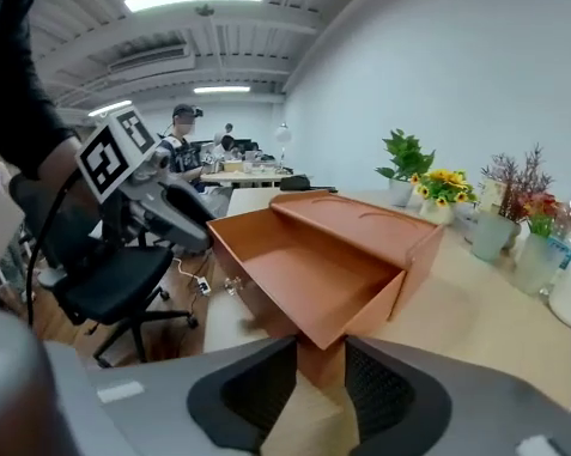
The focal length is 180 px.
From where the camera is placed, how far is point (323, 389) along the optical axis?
0.358 ft

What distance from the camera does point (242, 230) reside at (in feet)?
0.983

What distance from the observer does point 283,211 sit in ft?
0.977

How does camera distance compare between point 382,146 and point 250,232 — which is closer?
point 250,232

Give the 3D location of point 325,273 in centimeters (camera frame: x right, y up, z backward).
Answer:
(5.2, -6.1, -23.2)

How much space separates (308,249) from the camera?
0.288m

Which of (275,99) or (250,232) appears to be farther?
(275,99)

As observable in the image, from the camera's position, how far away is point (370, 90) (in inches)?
50.35

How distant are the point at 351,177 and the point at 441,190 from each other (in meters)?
1.381

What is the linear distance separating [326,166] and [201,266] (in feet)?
6.029

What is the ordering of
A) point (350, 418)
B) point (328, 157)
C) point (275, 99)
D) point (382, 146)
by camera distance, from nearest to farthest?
point (350, 418) → point (382, 146) → point (328, 157) → point (275, 99)

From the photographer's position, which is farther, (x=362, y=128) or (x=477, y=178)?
(x=362, y=128)

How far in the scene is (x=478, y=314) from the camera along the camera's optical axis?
138 millimetres

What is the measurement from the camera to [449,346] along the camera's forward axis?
11.5 cm

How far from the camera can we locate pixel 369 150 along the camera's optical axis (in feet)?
4.606

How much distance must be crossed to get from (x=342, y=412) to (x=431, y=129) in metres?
1.314

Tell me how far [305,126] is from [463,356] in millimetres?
3255

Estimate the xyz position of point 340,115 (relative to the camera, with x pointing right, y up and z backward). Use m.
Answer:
(0.550, 1.253, -1.786)

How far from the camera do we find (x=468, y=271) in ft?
0.728

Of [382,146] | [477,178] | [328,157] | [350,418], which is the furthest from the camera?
[328,157]

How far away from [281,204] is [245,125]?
5.036 metres

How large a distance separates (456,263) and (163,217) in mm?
480

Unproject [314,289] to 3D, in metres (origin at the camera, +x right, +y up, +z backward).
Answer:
(0.033, -0.072, -0.204)
